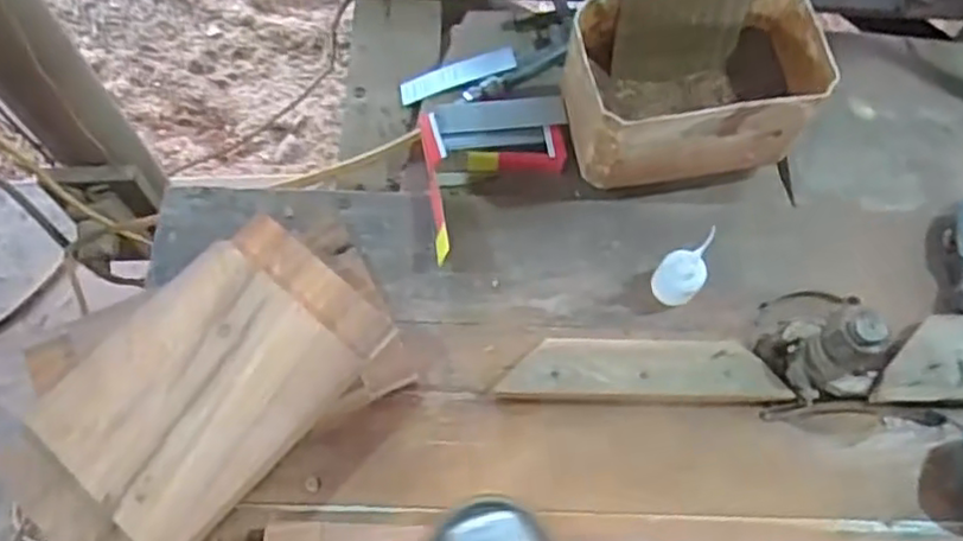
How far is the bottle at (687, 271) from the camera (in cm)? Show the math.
Opposite edges: (716, 228), (652, 293)
Physical span ≈ 7.3 cm
Apparent span = √((716 - 652)² + (293 - 228)²) = 91 px
Focal length ≈ 760 px
Distance from the camera = focal length × physical span / apparent span = 760 × 7.3 / 91 = 61.0 cm
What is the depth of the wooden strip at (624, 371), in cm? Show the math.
Opposite edges: (493, 388), (794, 394)
Physical span ≈ 23.4 cm
Apparent span = √((794 - 493)² + (394 - 388)²) = 301 px
Distance from the camera = focal length × physical span / apparent span = 760 × 23.4 / 301 = 59.1 cm
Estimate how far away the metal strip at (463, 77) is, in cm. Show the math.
Opposite edges: (400, 94), (514, 54)
Physical span ≈ 11.5 cm
Apparent span = √((514 - 400)² + (94 - 54)²) = 121 px
Distance from the camera = focal length × physical span / apparent span = 760 × 11.5 / 121 = 72.2 cm
